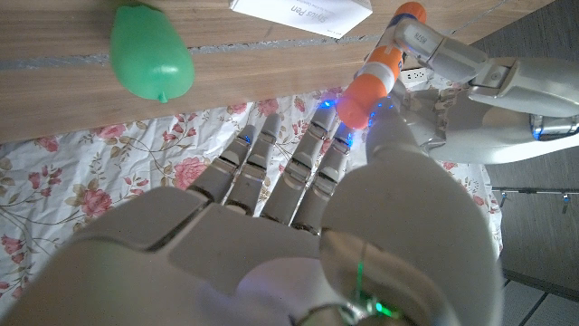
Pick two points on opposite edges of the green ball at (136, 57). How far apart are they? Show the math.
Actual size ≈ 6.4 cm
Edges: (113, 70), (178, 35)
Size in pixels = √((178 − 113)² + (70 − 35)²) = 74 px
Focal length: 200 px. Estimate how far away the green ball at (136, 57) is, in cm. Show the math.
Distance = focal length × actual size ÷ size in pixels = 200 × 6.4 ÷ 74 = 17.3 cm
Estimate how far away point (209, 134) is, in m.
0.519
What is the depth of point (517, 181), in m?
1.512
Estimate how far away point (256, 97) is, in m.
0.533
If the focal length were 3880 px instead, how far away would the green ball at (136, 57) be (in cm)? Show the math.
Distance = focal length × actual size ÷ size in pixels = 3880 × 6.4 ÷ 74 = 335.6 cm
